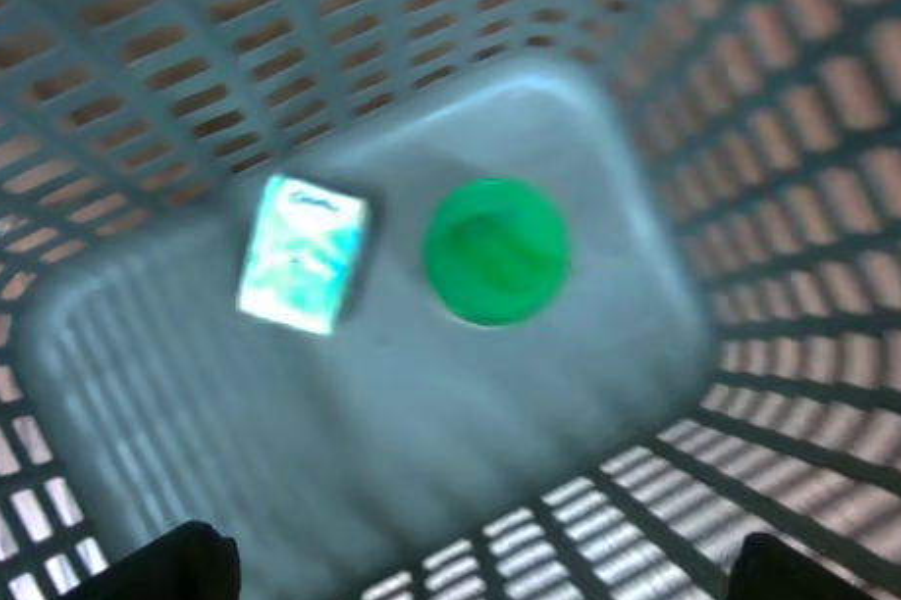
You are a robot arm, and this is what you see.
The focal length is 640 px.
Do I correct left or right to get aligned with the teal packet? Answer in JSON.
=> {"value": "left"}
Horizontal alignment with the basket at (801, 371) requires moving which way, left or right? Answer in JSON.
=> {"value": "right"}
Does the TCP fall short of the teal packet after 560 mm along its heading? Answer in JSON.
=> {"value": false}
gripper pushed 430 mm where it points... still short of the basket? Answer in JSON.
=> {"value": false}
